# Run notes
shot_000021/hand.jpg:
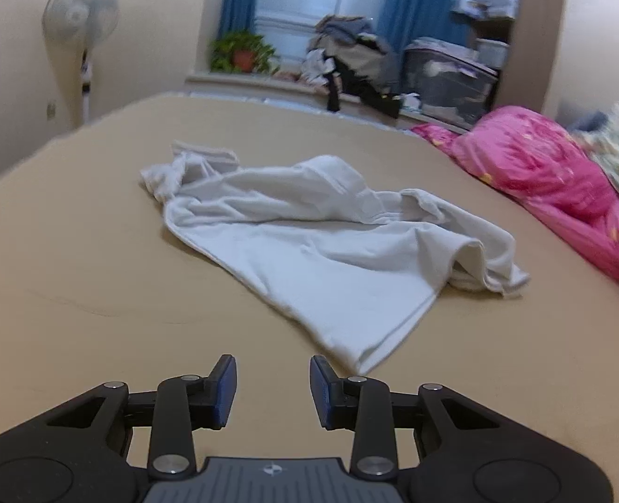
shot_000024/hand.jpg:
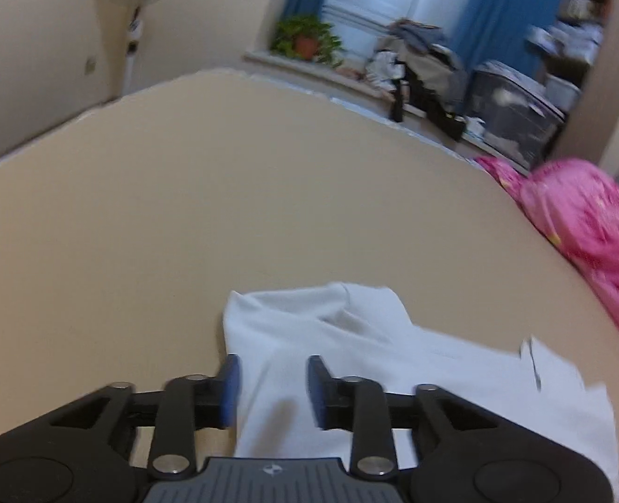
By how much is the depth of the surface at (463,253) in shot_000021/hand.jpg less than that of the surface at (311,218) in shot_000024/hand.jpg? 0.062 meters
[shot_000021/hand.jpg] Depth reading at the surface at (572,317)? Around 0.382 meters
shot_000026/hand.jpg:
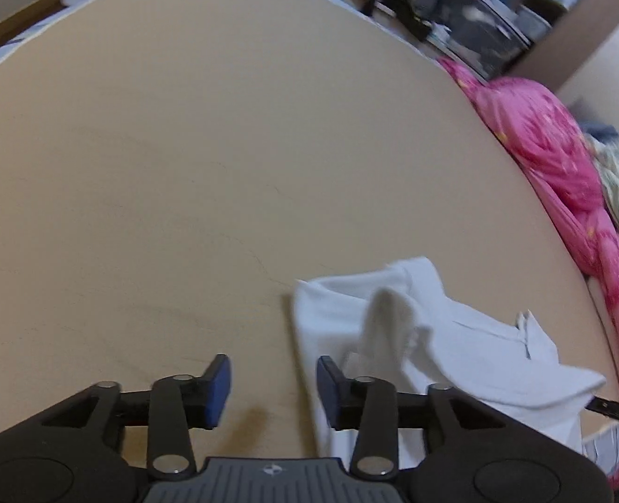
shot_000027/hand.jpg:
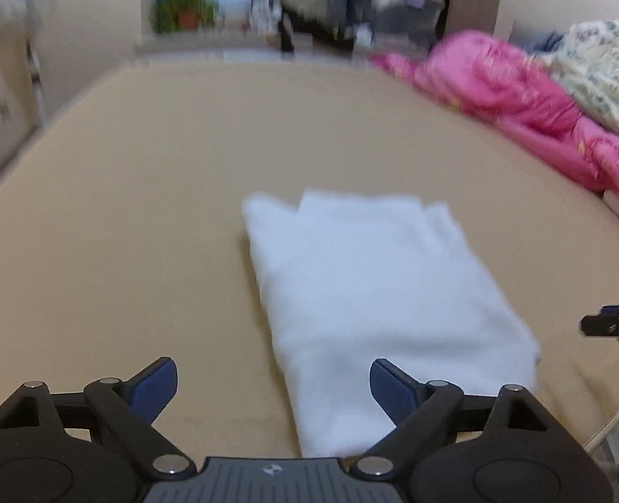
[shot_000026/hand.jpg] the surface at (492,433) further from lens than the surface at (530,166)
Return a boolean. False
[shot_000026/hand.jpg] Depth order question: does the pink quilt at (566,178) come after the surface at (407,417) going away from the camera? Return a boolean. True
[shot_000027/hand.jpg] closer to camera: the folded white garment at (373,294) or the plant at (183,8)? The folded white garment
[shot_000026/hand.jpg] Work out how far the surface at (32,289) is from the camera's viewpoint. Around 0.149 meters
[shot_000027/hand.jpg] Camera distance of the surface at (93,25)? Around 1.381 meters
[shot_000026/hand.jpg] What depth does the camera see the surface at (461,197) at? Around 0.533 meters
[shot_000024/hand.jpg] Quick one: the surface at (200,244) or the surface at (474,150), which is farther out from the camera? The surface at (474,150)
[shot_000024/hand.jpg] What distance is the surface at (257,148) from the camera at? Around 0.570 meters
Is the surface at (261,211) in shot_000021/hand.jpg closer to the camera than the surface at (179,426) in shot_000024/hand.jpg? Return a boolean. False
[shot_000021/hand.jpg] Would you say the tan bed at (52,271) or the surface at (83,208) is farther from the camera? The surface at (83,208)
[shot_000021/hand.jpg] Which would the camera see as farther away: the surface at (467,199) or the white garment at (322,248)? The surface at (467,199)
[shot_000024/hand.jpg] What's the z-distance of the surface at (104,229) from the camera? Around 0.288 meters
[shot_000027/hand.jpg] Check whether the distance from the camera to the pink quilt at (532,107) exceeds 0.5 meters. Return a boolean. True
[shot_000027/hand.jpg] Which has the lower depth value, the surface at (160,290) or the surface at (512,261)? The surface at (160,290)
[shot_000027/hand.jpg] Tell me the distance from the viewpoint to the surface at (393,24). Around 1.879 meters
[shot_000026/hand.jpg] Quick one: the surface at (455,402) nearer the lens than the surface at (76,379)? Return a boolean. True
